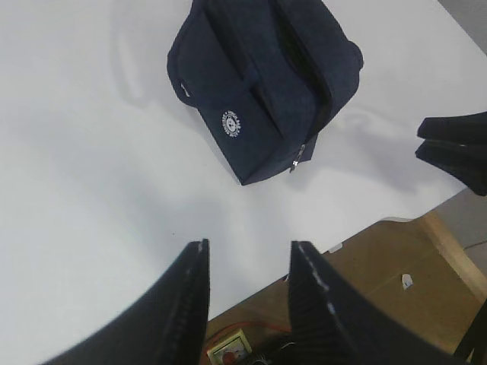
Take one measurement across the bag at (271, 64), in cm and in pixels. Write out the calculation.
Real span ≈ 19.8 cm
Edge pixels: (202, 116), (334, 19)
Span in pixels = √((334 − 202)² + (116 − 19)²) = 164 px
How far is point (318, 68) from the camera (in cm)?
38.4
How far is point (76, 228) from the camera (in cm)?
44.2
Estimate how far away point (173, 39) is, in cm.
59.1
